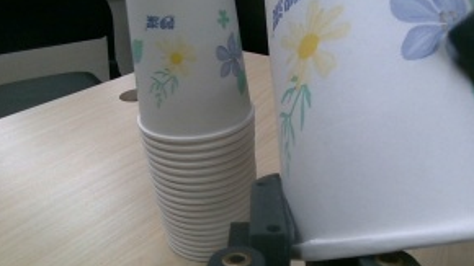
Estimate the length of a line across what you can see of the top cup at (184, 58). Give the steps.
True size ≈ 5.6 cm
Edge pixels: (135, 65), (240, 51)
Size in pixels = √((240 - 135)² + (65 - 51)²) = 106 px
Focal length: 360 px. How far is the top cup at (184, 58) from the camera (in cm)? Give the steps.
Depth = focal length · true size / size in pixels = 360 · 5.6 / 106 = 19.0 cm
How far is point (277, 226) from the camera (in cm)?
8.2
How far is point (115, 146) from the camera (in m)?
0.390
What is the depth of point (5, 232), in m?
0.283
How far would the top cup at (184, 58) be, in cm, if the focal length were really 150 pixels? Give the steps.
Depth = focal length · true size / size in pixels = 150 · 5.6 / 106 = 7.9 cm
